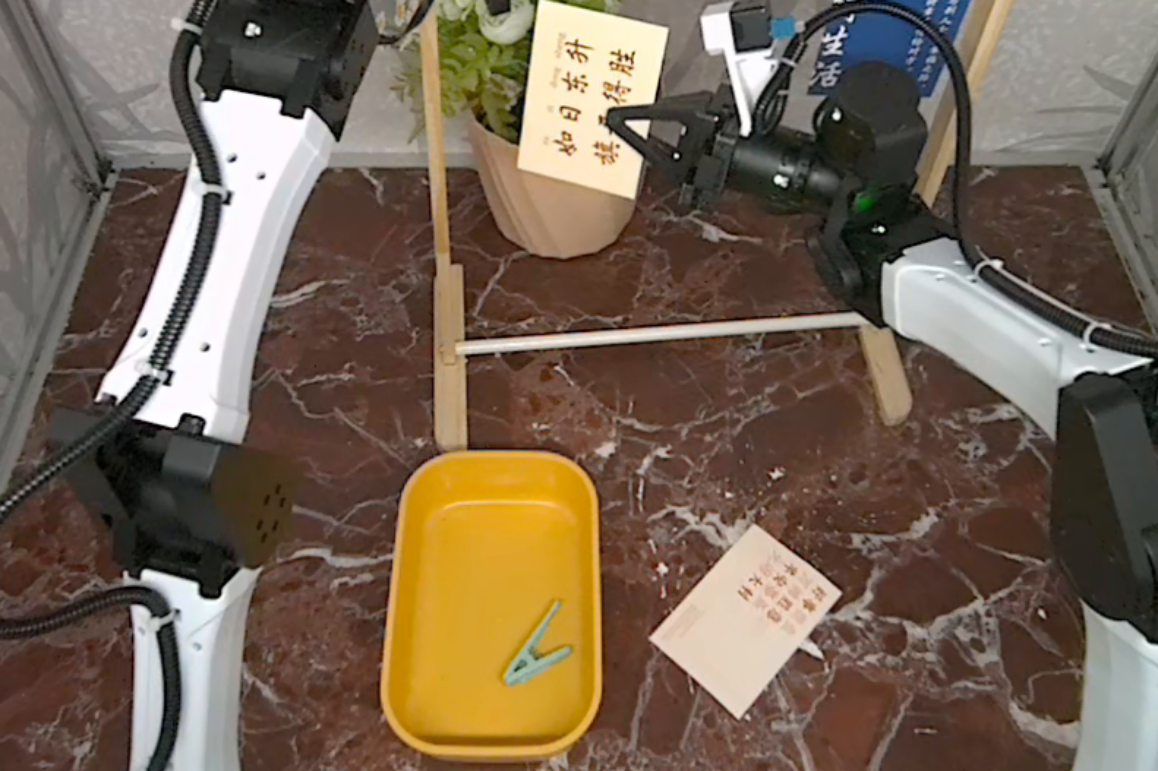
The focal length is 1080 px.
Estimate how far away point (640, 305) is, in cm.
110.4
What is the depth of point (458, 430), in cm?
99.9
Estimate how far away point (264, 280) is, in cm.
57.4
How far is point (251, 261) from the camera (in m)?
0.558
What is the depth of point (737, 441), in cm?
100.4
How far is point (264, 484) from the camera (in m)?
0.578
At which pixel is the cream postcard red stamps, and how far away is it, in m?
(759, 604), 0.898 m
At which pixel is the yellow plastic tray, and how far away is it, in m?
(480, 549), 0.921 m
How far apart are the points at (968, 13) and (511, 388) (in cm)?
52.6
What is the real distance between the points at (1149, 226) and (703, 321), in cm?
55.0
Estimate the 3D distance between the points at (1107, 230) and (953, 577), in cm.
47.7
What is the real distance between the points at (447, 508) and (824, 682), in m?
0.343
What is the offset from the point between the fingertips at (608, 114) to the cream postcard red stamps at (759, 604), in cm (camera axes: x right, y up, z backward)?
12.9, -39.9, -7.7
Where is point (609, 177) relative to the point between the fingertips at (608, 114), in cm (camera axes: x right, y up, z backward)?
0.2, -4.7, -1.8
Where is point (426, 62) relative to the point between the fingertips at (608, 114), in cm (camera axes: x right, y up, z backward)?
-13.1, 2.9, 6.2
